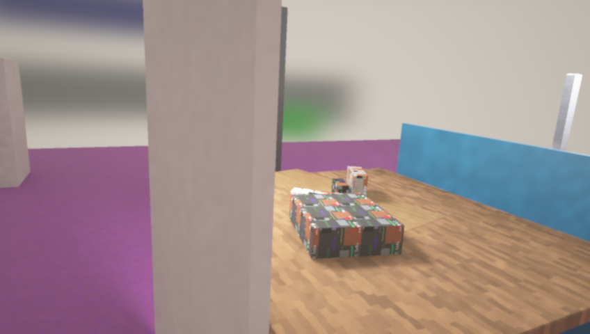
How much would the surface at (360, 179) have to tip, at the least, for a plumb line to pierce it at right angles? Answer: 90 degrees
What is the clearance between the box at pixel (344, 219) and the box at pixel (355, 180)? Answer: 0.11 m
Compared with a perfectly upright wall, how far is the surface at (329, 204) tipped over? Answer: 90 degrees
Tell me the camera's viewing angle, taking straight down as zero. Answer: 77 degrees
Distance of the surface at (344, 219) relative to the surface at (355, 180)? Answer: 0.33 m
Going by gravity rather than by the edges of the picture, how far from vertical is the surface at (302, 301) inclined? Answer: 90 degrees
